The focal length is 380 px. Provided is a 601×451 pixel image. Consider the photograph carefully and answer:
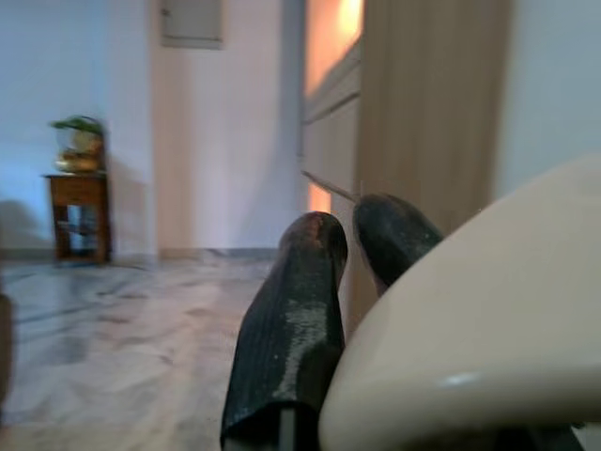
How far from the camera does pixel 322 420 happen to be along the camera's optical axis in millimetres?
84

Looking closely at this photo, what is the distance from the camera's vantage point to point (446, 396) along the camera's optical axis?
65 mm

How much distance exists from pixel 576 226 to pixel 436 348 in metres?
0.031

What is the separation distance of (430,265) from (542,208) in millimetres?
23

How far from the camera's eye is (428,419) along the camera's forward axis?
6.7 cm

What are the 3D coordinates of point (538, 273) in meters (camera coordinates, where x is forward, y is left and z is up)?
(0.062, -0.039, -0.009)

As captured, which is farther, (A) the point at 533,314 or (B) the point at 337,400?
(B) the point at 337,400

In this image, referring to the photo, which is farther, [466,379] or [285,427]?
[285,427]

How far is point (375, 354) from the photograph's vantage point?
0.078 m

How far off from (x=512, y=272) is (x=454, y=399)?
0.95 inches

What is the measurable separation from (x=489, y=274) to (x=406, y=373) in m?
0.024

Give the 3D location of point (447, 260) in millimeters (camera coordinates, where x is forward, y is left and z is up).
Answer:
(76, -29, -8)

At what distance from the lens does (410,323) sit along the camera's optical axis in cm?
7.5

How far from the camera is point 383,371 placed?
0.074 metres

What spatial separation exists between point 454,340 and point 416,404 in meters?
0.014

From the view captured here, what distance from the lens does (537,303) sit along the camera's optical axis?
6.0 centimetres

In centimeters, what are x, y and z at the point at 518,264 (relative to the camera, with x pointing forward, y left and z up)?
(6.6, -3.8, -0.8)

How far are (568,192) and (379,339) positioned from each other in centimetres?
4.6

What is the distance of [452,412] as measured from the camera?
6.6 cm

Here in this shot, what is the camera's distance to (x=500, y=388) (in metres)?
0.060
